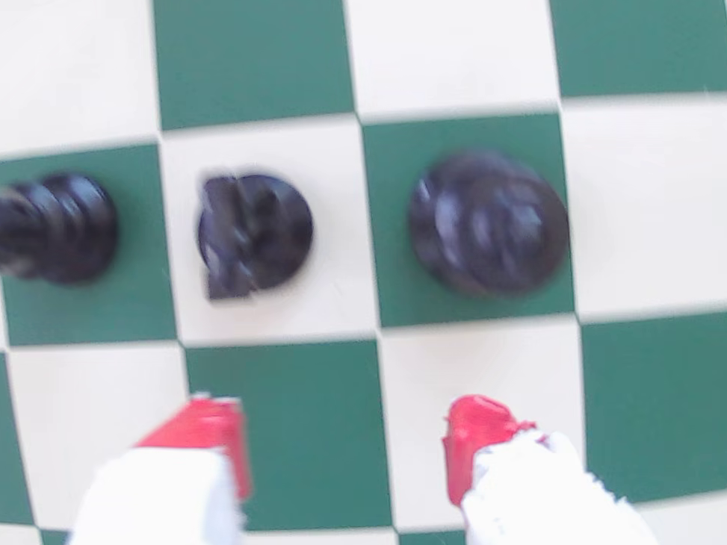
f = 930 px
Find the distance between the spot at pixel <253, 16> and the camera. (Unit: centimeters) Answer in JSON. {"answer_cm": 16.5}
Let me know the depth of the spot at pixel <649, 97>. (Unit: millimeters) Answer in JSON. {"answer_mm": 164}
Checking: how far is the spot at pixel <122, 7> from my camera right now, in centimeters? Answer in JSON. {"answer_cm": 16.6}
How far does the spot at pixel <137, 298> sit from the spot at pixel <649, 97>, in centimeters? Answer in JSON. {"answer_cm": 10.4}
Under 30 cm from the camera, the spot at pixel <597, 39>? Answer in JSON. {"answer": true}
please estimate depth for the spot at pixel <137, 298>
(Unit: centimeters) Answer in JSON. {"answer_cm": 17.1}
